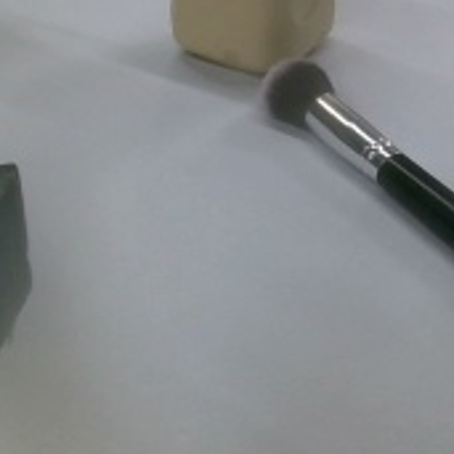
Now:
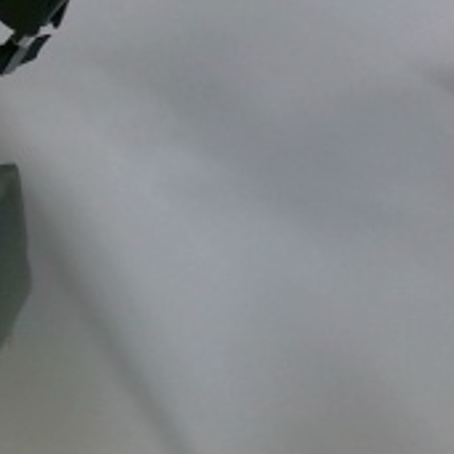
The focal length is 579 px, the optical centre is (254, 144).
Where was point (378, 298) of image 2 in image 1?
[40, 221]
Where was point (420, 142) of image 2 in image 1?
[96, 103]
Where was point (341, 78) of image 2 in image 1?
[31, 64]
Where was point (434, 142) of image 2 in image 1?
[108, 101]
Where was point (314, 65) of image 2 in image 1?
[8, 56]
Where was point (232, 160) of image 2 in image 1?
out of view
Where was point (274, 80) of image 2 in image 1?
out of view
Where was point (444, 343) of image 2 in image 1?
[93, 241]
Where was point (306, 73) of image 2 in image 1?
out of view
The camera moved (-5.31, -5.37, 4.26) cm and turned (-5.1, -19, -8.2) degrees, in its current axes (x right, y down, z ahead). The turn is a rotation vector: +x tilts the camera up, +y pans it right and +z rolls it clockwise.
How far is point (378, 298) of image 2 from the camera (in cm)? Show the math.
Match in image 1: (40, 221)
Lens distortion: small
With the camera's turn undone = (40, 221) rotated by (5.1, 19, 8.2) degrees = (237, 150)
Shift in y = 150 - 298 = -148 px
Pixels from centre = 150 - 144 = 6 px
Depth = (focal length * move down - pixels from centre * move ahead) / shift = (579 * (-5.37) - 6 * 4.26) / (-148) = (-3109.23 - 25.56) / (-148) = -3134.79 / (-148) = 21.2 cm
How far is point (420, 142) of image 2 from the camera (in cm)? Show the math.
Match in image 1: (96, 103)
Lens distortion: small
With the camera's turn undone = (96, 103) rotated by (5.1, 19, 8.2) degrees = (302, 44)
Shift in x = 302 - 420 = -118 px
Pixels from centre = 302 - 254 = 48 px
Depth = (focal length * move right - pixels from centre * move ahead) / shift = (579 * (-5.31) - 48 * 4.26) / (-118) = (-3074.49 - 204.48) / (-118) = -3278.97 / (-118) = 27.8 cm
